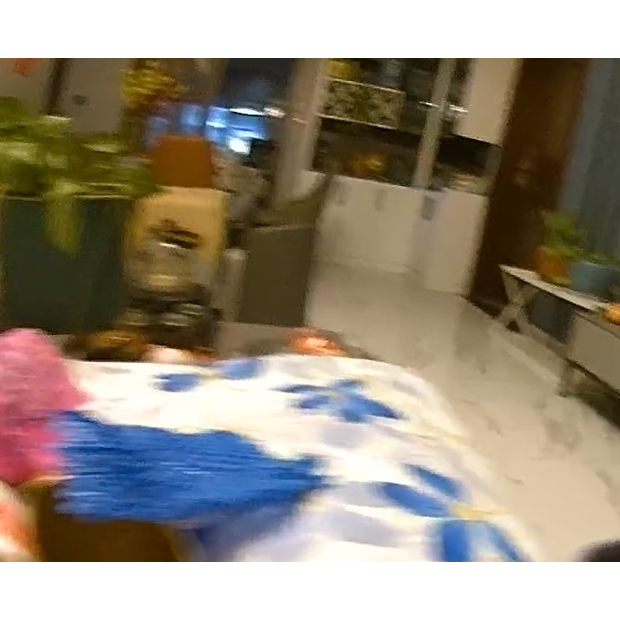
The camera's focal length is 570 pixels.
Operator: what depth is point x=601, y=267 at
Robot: Approx. 2.40m.
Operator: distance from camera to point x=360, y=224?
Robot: Approx. 5.05m.
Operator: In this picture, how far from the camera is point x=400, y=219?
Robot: Approx. 5.04m.
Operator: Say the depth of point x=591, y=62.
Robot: Approx. 3.05m.
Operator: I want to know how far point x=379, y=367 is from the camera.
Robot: Approx. 0.55m.
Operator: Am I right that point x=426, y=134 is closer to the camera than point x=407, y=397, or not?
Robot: No.
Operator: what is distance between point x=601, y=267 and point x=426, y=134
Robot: Approx. 2.87m.
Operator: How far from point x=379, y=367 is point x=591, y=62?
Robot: Approx. 3.42m.
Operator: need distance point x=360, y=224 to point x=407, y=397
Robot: Approx. 4.64m.
